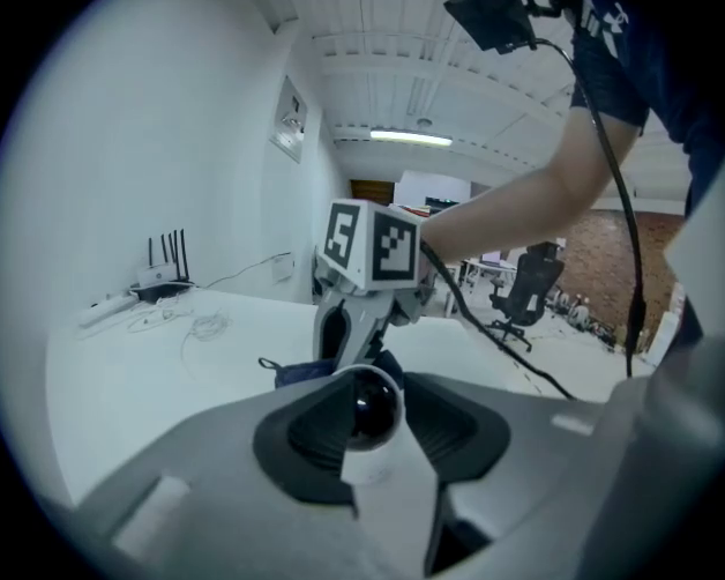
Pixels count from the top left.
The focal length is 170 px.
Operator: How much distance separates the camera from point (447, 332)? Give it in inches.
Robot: 15.5 in, roughly.
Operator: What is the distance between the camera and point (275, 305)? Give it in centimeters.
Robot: It's roughly 48.5 cm from the lens.
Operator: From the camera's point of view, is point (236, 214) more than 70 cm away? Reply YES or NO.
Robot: YES.
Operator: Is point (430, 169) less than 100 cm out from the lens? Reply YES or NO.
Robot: NO.
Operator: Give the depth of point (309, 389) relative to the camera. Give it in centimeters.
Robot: It's roughly 7.4 cm from the lens.
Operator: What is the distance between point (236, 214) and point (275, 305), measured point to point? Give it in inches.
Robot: About 34.2 in.
